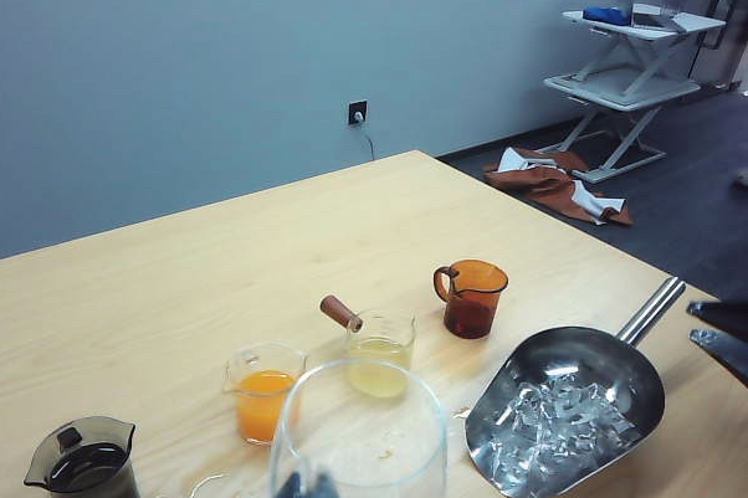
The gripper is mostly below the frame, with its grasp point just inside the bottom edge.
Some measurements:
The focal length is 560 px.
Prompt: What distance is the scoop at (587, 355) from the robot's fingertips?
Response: From the fingertips, the distance to the scoop at (587, 355) comes to 449 millimeters.

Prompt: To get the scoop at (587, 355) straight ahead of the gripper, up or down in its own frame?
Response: For pointing at the scoop at (587, 355), the required vertical shift in the gripper frame is down.

